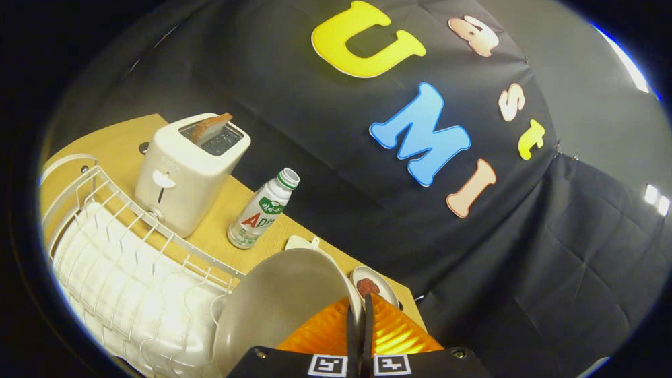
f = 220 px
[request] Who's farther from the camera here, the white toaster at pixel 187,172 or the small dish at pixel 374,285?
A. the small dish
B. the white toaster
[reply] A. the small dish
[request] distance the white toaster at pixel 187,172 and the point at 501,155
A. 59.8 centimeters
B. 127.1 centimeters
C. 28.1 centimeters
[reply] A. 59.8 centimeters
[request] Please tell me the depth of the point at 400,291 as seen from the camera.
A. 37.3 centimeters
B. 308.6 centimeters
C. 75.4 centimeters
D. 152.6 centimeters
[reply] A. 37.3 centimeters
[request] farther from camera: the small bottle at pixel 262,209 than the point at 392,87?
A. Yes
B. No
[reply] B. No
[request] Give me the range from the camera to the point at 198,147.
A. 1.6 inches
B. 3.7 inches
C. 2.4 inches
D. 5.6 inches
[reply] D. 5.6 inches
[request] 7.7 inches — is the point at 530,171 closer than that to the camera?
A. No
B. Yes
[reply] A. No
